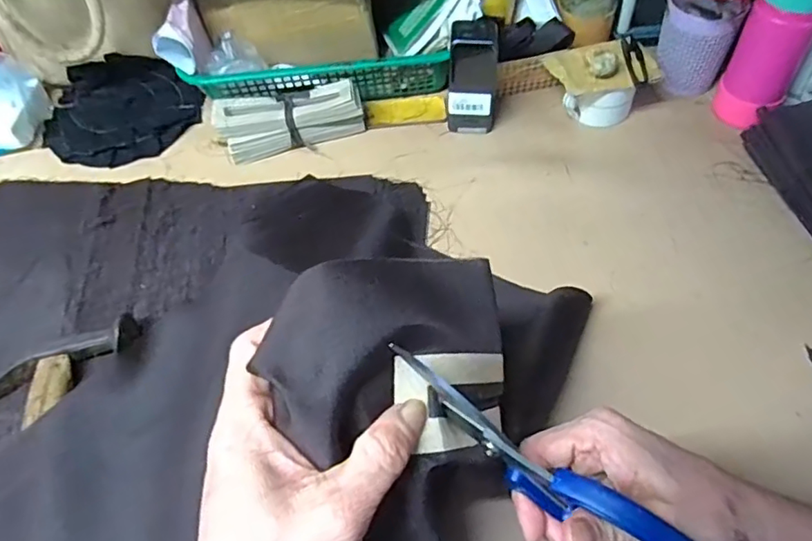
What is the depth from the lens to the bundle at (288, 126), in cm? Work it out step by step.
Edge pixels: (215, 134), (364, 110)
Physical size across the view ≈ 17.9 cm
Size in the image = √((364 - 215)² + (134 - 110)²) = 151 px
Focal length ≈ 550 px
Depth = focal length × physical size / size in the image = 550 × 17.9 / 151 = 65.2 cm
